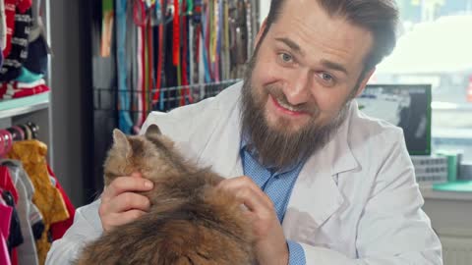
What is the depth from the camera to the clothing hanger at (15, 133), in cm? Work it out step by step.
Opposite edges: (12, 125), (21, 140)
Real span parallel to the image plane ≈ 6.4 cm
Apparent span = √((21 − 12)² + (140 − 125)²) = 17 px
Focal length ≈ 660 px
Distance = focal length × real span / apparent span = 660 × 6.4 / 17 = 248.5 cm
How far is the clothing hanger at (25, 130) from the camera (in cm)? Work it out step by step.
Opposite edges: (26, 122), (26, 139)
Real span parallel to the image plane ≈ 6.7 cm
Apparent span = 139 − 122 = 17 px
Distance = focal length × real span / apparent span = 660 × 6.7 / 17 = 260.1 cm
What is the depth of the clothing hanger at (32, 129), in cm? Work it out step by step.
Opposite edges: (31, 121), (31, 139)
Real span parallel to the image plane ≈ 7.0 cm
Apparent span = 139 − 121 = 18 px
Distance = focal length × real span / apparent span = 660 × 7.0 / 18 = 256.7 cm
